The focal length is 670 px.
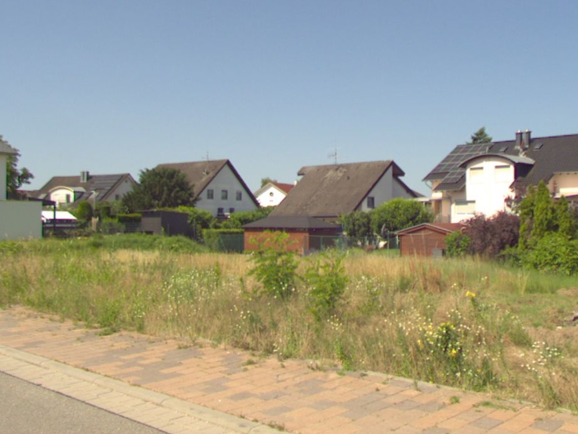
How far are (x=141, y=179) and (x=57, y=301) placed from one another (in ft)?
217

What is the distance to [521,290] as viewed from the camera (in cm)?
2410

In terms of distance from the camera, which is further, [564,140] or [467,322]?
[564,140]

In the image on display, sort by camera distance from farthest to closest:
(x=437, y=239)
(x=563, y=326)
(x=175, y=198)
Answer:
1. (x=175, y=198)
2. (x=437, y=239)
3. (x=563, y=326)

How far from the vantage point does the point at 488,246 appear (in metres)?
36.4

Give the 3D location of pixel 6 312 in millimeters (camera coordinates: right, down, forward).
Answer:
(-4164, 1366, 9954)

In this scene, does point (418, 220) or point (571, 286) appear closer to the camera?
point (571, 286)

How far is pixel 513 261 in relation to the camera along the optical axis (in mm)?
33783

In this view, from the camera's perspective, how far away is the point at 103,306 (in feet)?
33.5

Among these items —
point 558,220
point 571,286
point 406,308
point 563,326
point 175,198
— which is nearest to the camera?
point 406,308

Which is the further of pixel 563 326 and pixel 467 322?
pixel 563 326

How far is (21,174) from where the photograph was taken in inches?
3016

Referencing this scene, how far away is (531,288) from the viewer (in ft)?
79.1

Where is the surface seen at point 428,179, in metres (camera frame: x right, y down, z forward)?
(13.43, -3.44, 63.42)

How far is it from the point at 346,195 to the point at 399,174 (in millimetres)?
6804

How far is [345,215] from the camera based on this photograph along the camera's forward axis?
6691cm

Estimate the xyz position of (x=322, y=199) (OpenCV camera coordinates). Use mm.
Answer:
(3672, -1851, 72446)

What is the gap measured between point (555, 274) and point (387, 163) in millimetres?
43270

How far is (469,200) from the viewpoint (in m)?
58.6

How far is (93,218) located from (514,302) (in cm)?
5594

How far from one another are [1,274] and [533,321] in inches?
487

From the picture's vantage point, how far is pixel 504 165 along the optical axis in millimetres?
55962

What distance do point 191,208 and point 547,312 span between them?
197 feet
